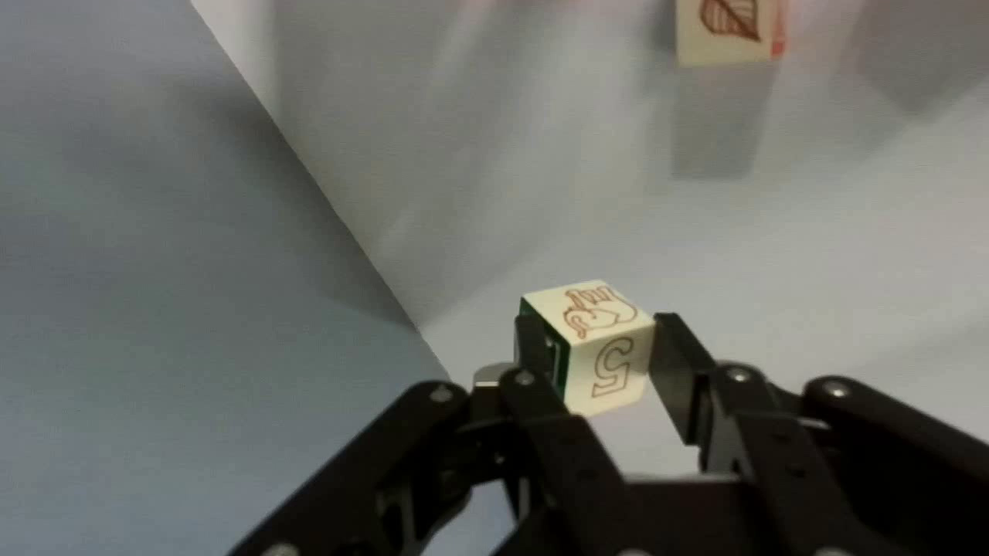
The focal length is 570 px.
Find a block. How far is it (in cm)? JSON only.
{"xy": [599, 329], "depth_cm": 15.3}
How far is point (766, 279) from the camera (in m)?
0.244
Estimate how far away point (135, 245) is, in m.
0.260
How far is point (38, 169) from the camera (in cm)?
24.7
